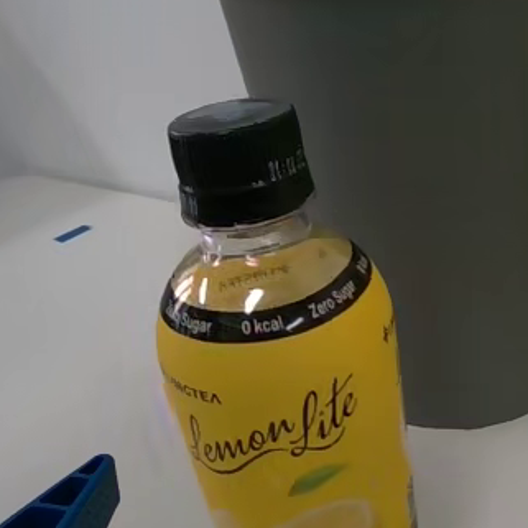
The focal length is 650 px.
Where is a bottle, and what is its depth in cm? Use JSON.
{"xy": [280, 367], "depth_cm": 14.6}
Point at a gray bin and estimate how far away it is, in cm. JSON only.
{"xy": [474, 125], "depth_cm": 25.2}
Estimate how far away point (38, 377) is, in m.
0.433
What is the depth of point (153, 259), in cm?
57.2
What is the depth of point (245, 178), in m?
0.140
